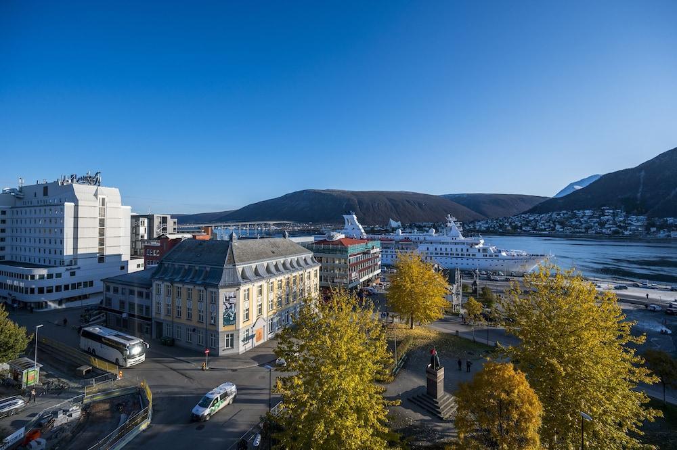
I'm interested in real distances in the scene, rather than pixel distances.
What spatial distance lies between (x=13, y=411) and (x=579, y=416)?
1308 inches

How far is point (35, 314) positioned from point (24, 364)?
1986 centimetres

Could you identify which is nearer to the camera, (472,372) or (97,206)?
(472,372)

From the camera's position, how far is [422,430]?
18.4 meters

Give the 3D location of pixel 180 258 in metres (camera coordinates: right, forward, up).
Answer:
(-16.69, 33.03, -3.50)

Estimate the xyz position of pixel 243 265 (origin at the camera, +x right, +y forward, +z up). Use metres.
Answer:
(-9.42, 30.97, -4.02)

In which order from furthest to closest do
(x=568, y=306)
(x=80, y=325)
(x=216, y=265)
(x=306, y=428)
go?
(x=80, y=325) → (x=216, y=265) → (x=568, y=306) → (x=306, y=428)

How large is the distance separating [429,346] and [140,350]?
26.7 m

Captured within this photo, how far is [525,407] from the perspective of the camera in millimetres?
11914

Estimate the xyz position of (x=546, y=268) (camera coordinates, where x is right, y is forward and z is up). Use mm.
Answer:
(13173, 19797, -2785)

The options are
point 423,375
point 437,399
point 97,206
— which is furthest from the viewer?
point 97,206

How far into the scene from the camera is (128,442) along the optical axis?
56.9ft

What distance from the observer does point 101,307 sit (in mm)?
38375

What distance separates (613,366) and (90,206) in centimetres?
6358

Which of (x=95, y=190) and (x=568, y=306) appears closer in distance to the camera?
(x=568, y=306)

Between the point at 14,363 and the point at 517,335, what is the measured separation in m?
39.2

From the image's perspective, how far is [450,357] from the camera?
29.1m

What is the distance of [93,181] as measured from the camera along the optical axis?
2175 inches

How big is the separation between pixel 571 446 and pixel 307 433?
1150cm

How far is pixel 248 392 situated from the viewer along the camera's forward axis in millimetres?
22594

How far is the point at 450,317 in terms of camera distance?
45656 millimetres

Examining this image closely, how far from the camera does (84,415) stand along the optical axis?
20.6m

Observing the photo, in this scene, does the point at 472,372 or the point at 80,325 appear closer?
the point at 472,372
